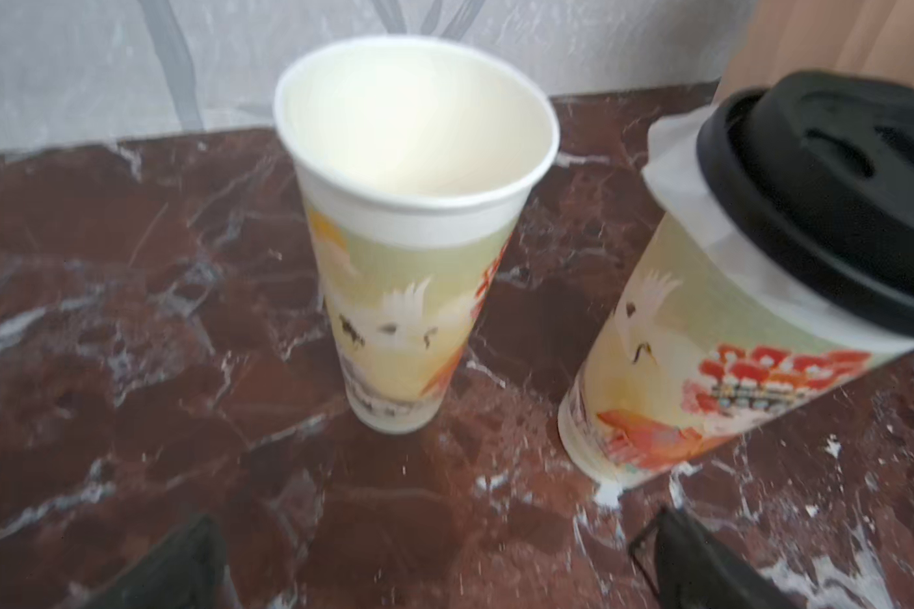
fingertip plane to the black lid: 4cm
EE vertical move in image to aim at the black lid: up
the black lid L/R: right
